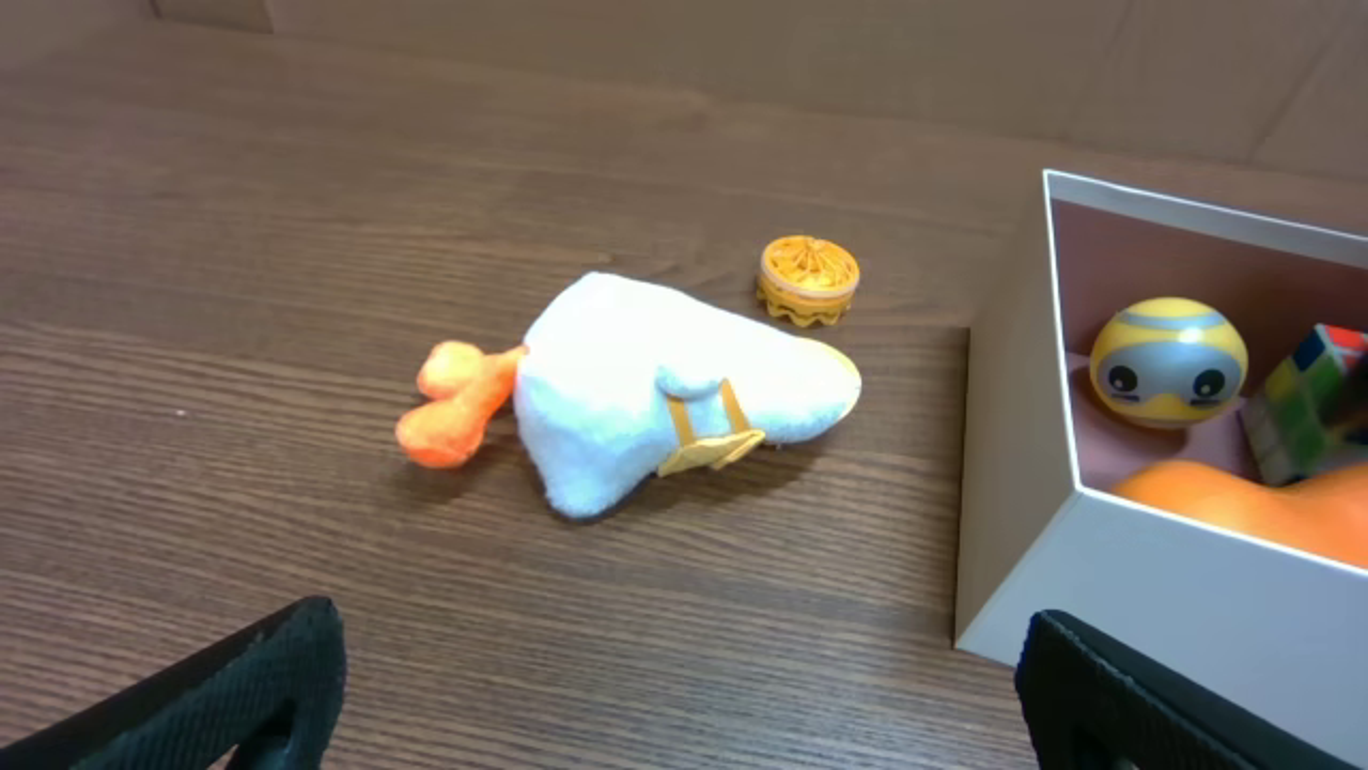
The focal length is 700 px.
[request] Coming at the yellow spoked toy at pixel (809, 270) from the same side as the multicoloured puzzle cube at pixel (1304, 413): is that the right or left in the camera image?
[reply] right
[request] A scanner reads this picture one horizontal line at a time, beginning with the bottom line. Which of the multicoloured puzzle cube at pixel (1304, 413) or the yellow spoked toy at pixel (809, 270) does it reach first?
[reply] the multicoloured puzzle cube
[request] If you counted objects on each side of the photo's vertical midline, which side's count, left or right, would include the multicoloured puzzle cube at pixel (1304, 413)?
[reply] right
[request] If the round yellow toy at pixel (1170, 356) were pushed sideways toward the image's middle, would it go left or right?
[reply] left
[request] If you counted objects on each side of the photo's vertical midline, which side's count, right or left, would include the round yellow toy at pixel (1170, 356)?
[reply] right
